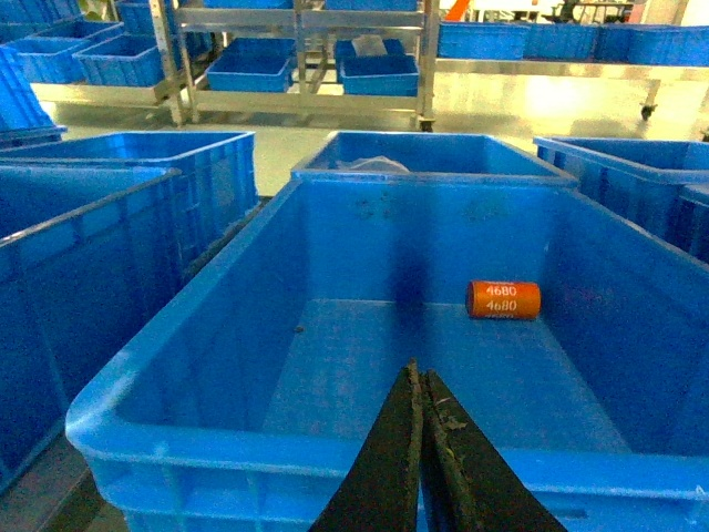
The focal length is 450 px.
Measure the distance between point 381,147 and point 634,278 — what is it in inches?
26.94

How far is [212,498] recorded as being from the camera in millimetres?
148

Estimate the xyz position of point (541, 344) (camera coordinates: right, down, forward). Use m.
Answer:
(0.198, 0.075, 0.491)

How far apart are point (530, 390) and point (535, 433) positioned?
5.7 centimetres

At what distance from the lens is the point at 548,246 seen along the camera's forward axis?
52.7cm

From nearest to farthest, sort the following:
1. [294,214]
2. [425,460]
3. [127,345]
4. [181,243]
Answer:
[425,460] → [127,345] → [294,214] → [181,243]

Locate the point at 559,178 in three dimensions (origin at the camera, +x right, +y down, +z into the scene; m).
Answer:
(0.232, -0.114, 0.520)

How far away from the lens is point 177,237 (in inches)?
22.22

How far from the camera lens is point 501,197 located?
1.690 ft

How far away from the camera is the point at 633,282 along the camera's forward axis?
35.5cm

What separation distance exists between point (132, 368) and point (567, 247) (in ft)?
1.447

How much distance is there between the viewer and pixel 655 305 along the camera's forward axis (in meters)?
0.326

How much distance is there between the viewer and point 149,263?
49.6 centimetres

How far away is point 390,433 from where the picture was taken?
0.076 metres

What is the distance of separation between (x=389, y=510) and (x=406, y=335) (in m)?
0.449

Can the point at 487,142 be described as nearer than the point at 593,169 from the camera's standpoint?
No

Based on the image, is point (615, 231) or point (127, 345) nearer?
point (127, 345)

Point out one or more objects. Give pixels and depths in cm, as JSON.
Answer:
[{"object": "orange cap", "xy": [502, 299], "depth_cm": 51.8}]
